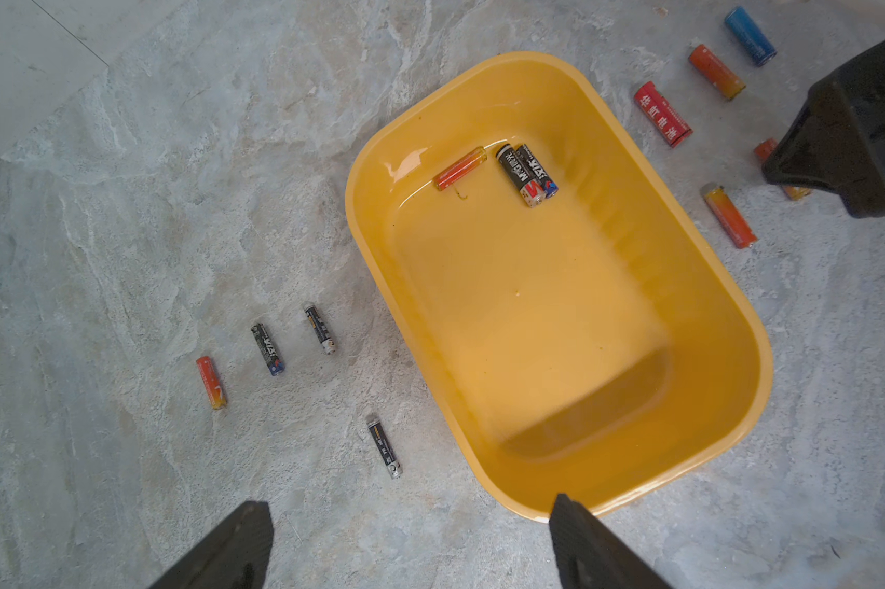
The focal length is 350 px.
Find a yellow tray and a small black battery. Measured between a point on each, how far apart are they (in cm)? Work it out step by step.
Yellow tray: at (587, 338), depth ≈ 24.4 cm
Small black battery: at (265, 343), depth ≈ 28.0 cm
Gap across the image ≈ 24.1 cm
Depth gap = 28.0 − 24.4 = 3.6 cm
Straight-line distance = √(gap across the image² + depth gap²) = √(24.1² + 3.6²) = 24.4 cm
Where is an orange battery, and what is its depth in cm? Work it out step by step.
Location: (704, 60)
Edges: (694, 49), (738, 93)
Size in pixels = √((738 − 694)² + (93 − 49)²) = 62 px
Physical size ≈ 4.2 cm
Distance = focal length × physical size ÷ size in pixels = 350 × 4.2 ÷ 62 = 23.7 cm
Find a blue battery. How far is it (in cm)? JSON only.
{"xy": [739, 21], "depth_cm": 24.9}
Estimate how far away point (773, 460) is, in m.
0.220
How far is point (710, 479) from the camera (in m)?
0.224
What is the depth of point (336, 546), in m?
0.259
